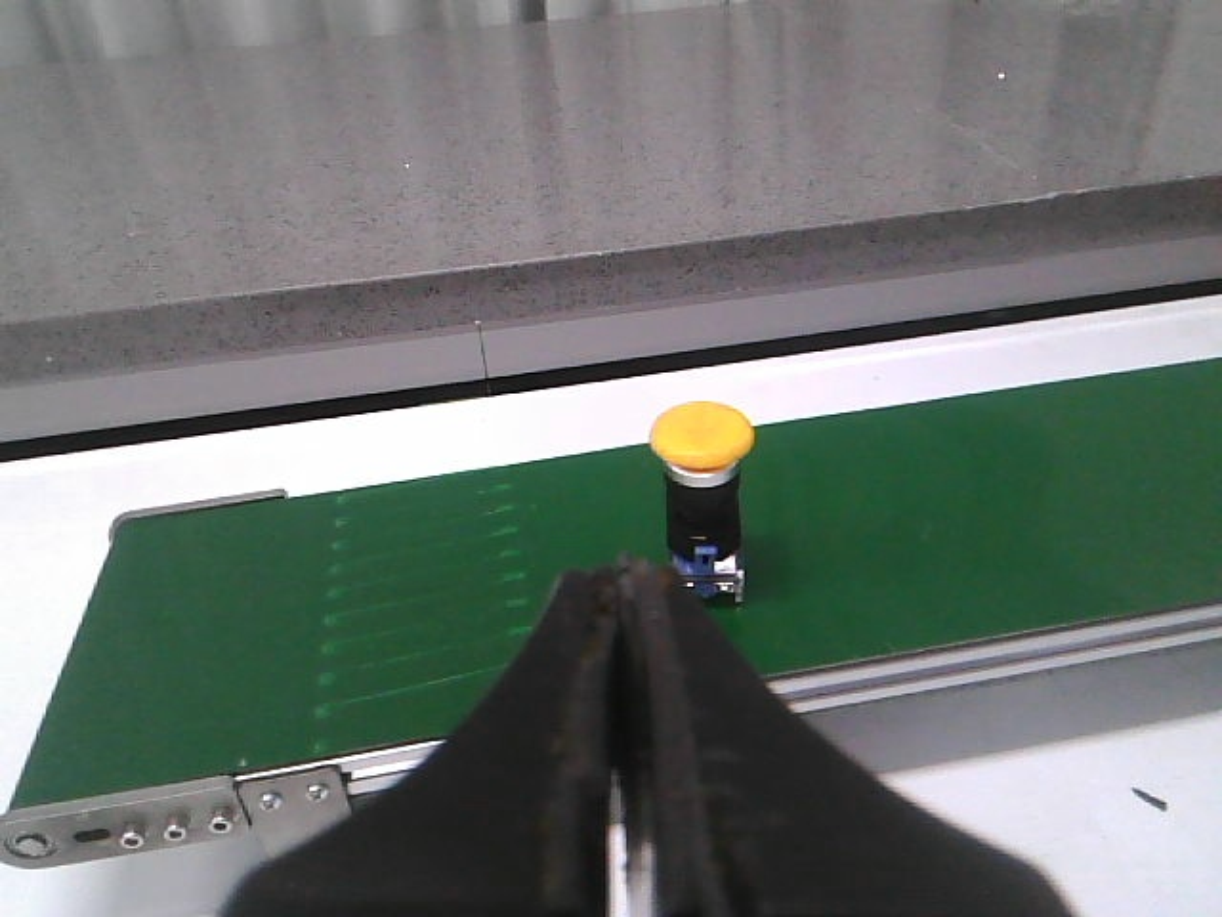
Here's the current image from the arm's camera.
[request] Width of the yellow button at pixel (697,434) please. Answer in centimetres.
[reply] about 3.5 centimetres
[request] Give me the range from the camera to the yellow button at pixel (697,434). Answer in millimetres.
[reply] about 329 millimetres
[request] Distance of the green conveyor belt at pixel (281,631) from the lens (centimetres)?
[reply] about 37.2 centimetres
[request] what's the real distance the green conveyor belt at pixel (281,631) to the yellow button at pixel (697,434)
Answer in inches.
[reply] about 7.3 inches
